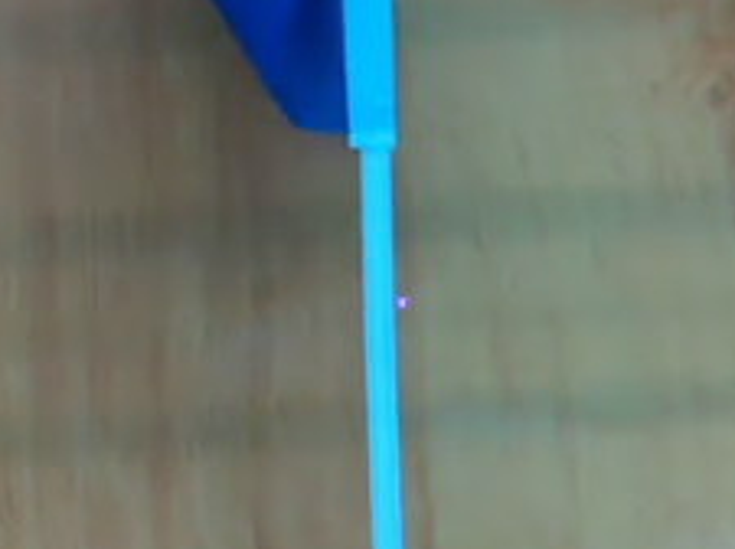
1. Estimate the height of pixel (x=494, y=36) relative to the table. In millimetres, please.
about 0 millimeters
